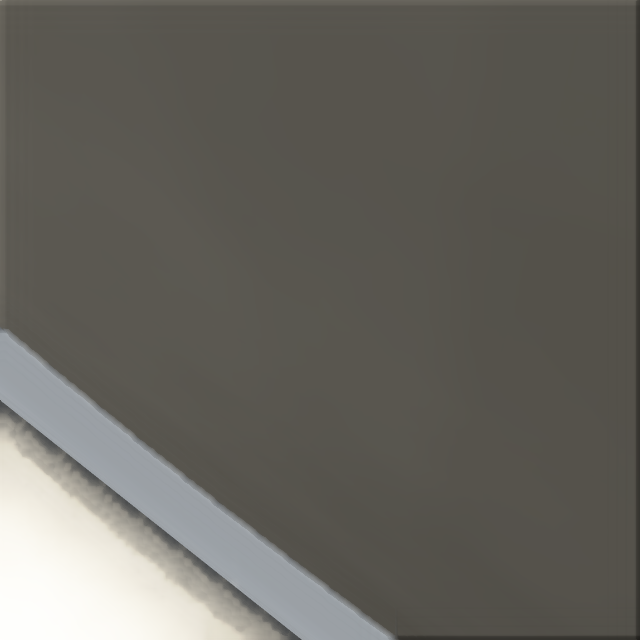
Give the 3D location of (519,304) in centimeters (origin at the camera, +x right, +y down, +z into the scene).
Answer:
(2.8, -0.2, 8.1)

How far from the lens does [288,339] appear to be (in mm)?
143

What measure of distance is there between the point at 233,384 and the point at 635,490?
5.36 inches

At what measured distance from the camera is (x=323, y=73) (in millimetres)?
71

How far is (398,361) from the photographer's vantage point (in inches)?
4.58

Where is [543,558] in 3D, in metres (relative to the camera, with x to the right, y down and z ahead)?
(0.059, 0.063, 0.151)

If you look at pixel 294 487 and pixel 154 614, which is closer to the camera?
pixel 294 487

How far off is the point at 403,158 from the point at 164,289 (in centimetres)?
11.4

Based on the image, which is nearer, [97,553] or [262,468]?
[262,468]

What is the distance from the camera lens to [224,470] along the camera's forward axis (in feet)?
1.248

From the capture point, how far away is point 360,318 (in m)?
0.112

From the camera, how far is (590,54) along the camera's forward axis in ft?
0.167

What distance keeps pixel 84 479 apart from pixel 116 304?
1.115 metres

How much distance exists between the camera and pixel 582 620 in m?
0.170

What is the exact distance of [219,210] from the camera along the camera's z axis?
11.4 cm

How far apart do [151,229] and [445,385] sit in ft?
0.266

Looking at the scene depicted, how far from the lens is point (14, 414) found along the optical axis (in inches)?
51.72

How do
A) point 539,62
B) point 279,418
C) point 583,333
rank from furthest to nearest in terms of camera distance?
1. point 279,418
2. point 583,333
3. point 539,62

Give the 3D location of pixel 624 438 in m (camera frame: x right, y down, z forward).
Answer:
(0.048, 0.019, 0.090)

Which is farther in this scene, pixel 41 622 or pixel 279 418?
pixel 41 622

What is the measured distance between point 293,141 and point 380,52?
0.023 m

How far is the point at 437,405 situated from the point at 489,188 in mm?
62

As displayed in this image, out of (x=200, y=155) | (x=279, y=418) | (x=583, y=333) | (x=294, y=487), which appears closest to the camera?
(x=583, y=333)
